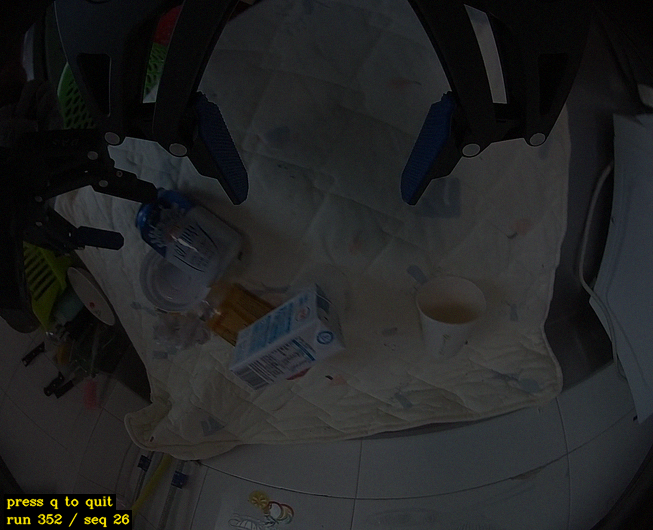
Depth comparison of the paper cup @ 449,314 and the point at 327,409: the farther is the point at 327,409.
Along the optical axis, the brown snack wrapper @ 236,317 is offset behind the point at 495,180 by 9.3 centimetres.
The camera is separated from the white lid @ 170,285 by 25.8 centimetres.
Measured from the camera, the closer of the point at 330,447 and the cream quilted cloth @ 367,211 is the cream quilted cloth @ 367,211.
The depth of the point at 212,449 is 36.0 centimetres.
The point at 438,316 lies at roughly 25.8 centimetres from the camera.
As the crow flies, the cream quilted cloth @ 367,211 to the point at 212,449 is 50.2 centimetres.
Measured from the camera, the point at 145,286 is 23.6 centimetres away.
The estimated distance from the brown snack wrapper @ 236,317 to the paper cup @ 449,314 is 24.1 centimetres.
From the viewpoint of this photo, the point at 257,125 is 18.9 centimetres away.
